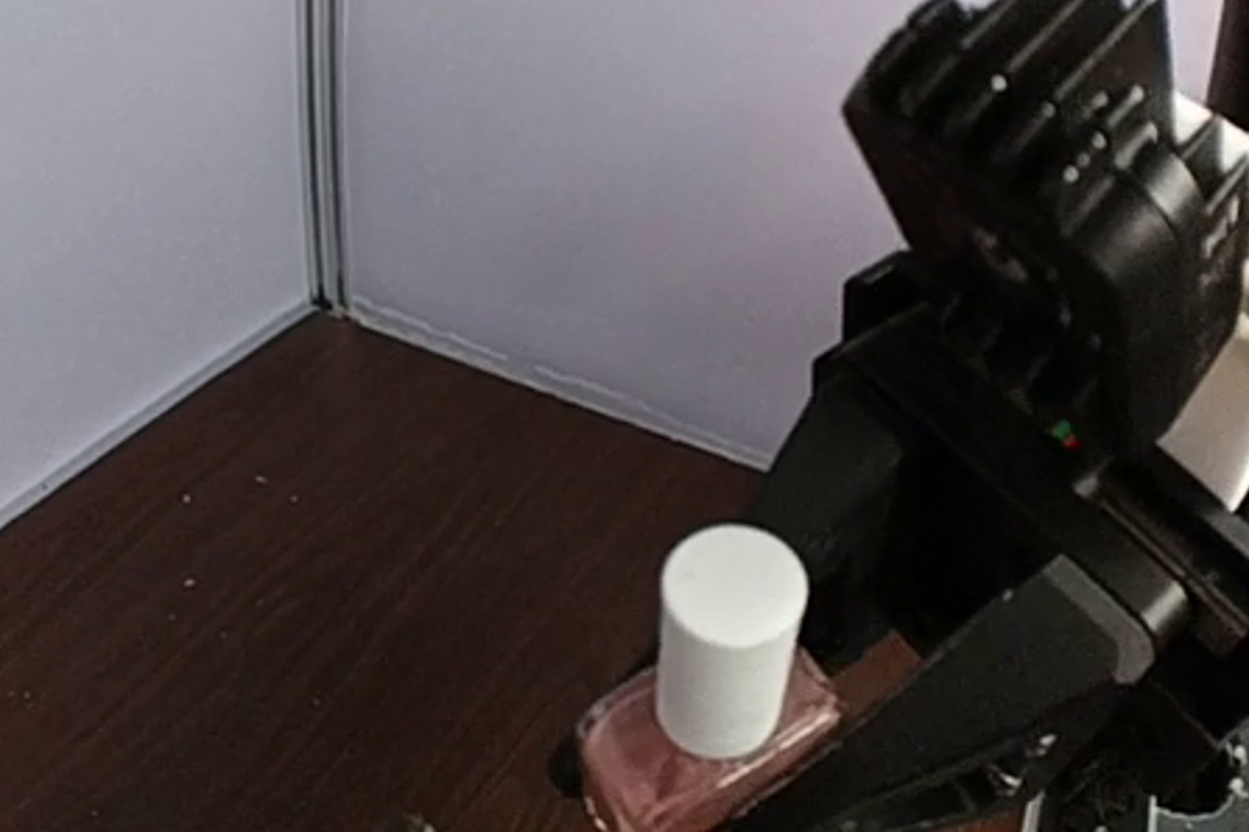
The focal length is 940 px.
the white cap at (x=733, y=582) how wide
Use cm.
1.5cm.
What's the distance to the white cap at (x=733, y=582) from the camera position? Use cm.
10.0cm.
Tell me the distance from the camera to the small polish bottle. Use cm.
10.6cm.
